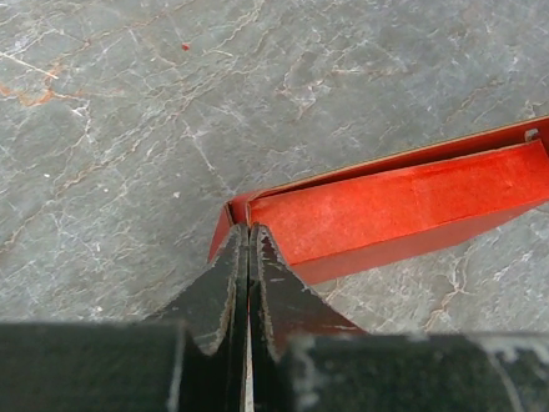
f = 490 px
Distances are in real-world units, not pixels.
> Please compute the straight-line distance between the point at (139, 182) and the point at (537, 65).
26.5cm
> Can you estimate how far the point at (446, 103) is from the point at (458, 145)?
12.2cm
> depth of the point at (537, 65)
32.0cm
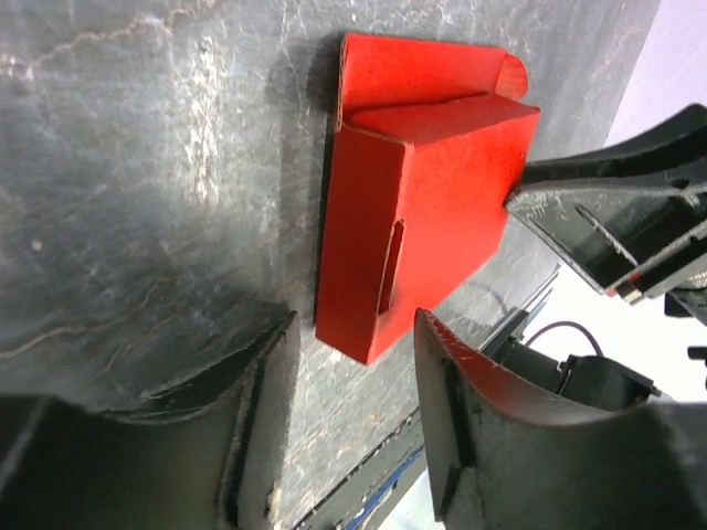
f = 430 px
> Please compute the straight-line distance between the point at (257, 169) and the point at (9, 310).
6.1cm
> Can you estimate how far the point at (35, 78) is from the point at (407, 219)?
9.3cm
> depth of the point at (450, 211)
15.9cm
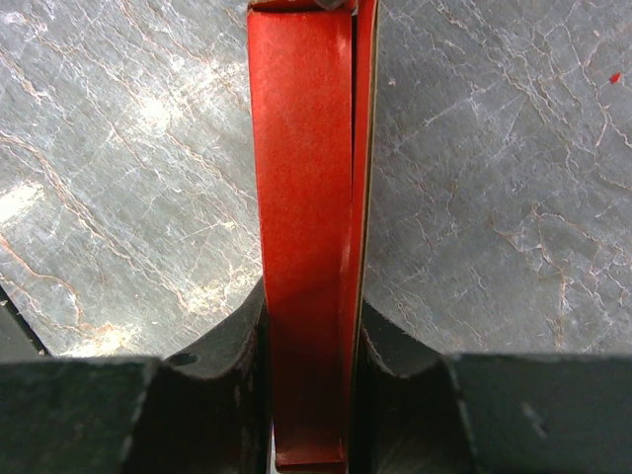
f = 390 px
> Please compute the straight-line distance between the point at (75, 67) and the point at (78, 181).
5.0cm
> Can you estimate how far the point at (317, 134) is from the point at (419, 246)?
10.8cm
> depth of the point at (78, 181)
18.1cm
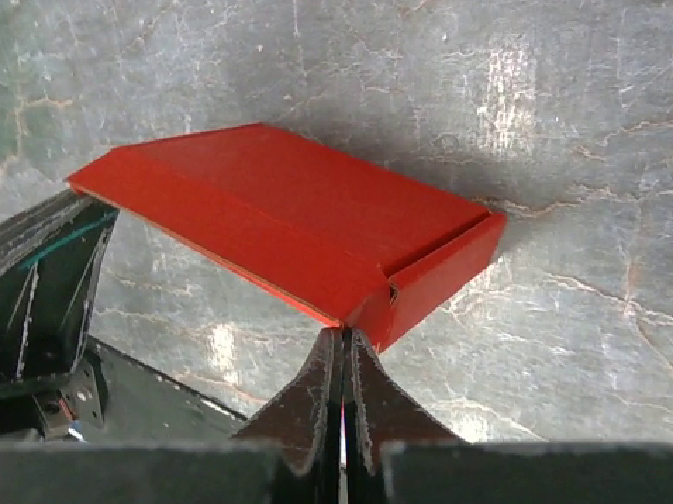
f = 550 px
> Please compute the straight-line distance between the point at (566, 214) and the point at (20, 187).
41.1cm
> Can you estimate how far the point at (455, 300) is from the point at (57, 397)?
17.2cm
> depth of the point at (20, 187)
43.7cm
